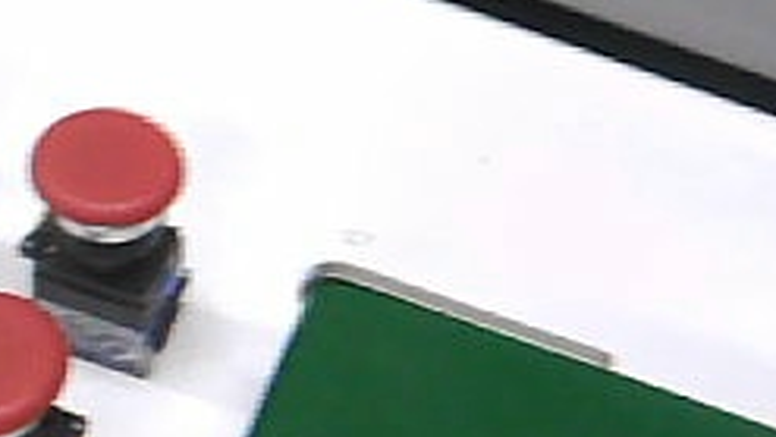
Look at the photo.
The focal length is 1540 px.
Operator: Before I pick it up, is the red button seen at (102, 165) wider than 2.1 inches? Reply YES or NO.
Robot: NO.
Operator: What is the depth value of the red button seen at (102, 165)?
Robot: 15.3 inches.
